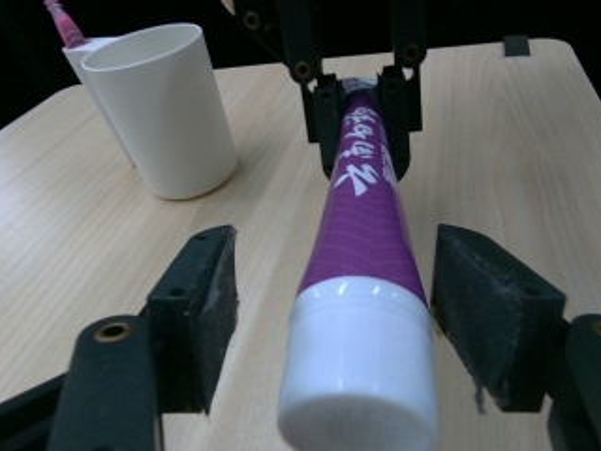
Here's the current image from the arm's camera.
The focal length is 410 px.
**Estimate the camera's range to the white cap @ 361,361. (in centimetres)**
6.6

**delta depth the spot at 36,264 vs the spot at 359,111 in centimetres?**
11.5

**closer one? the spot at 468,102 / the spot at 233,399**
spot at 233,399

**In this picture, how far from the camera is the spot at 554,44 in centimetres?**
36.5

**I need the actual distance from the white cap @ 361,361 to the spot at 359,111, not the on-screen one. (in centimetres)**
10.9

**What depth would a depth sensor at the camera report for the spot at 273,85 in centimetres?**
41.2

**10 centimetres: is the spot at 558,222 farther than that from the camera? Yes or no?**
yes

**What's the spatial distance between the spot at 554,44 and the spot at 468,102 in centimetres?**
12.9

